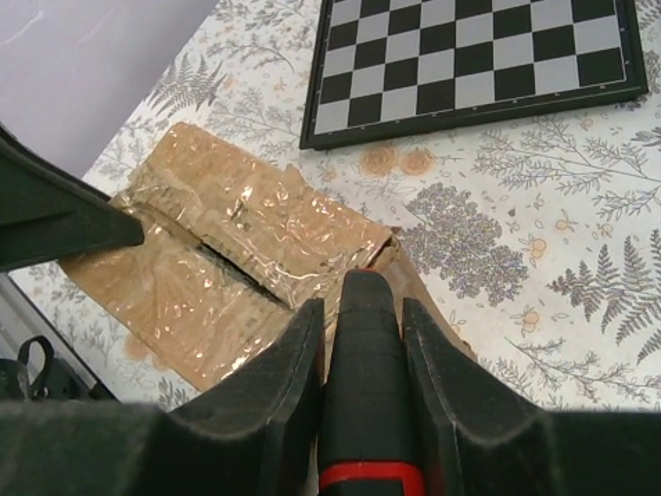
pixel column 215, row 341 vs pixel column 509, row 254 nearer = Pixel column 215, row 341
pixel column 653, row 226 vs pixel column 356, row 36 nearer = Pixel column 653, row 226
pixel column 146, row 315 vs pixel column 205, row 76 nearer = Pixel column 146, row 315
